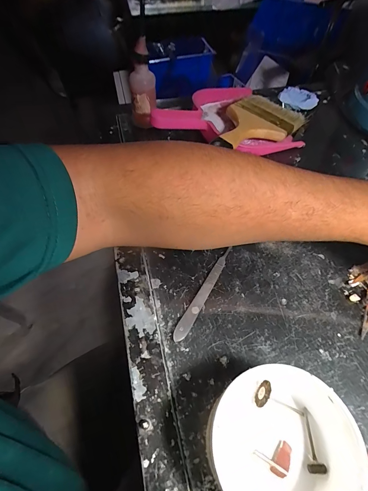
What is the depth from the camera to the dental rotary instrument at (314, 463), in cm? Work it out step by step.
Edge pixels: (303, 409), (325, 474)
Real span parallel to the image plane ≈ 5.3 cm
Apparent span = √((325 − 303)² + (474 − 409)²) = 69 px
Focal length ≈ 280 px
Distance from the camera = focal length × real span / apparent span = 280 × 5.3 / 69 = 21.5 cm
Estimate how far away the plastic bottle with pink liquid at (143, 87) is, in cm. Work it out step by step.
Edge pixels: (140, 36), (143, 128)
Real span parallel to the image plane ≈ 13.0 cm
Apparent span = √((143 − 140)² + (128 − 36)²) = 92 px
Distance from the camera = focal length × real span / apparent span = 280 × 13.0 / 92 = 39.6 cm
